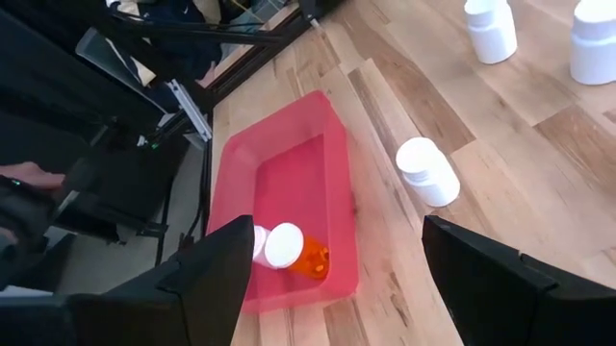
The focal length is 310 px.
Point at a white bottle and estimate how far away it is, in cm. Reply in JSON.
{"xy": [422, 162], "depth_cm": 26.2}
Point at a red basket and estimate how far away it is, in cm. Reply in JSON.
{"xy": [283, 183], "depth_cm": 46.4}
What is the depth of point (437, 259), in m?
0.096
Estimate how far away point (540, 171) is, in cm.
27.0
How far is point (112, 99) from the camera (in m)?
2.134
